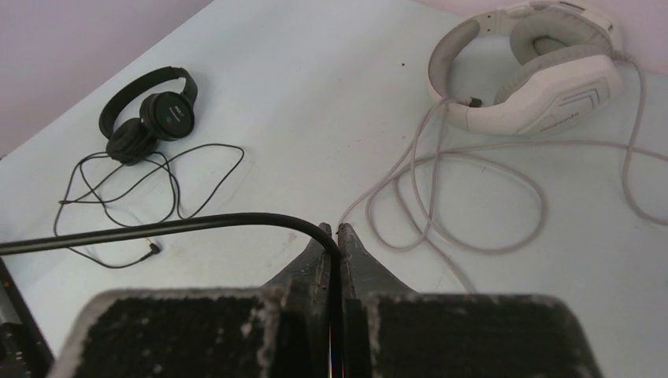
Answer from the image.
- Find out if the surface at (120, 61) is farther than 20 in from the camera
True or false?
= true
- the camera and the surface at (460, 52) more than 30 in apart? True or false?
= false
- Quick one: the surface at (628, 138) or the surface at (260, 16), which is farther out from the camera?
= surface at (260, 16)
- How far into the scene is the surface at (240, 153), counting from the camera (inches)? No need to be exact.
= 19
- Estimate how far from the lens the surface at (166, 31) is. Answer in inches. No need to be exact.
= 28
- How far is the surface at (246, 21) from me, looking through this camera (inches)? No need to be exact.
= 25
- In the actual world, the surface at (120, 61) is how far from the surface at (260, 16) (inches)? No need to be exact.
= 12
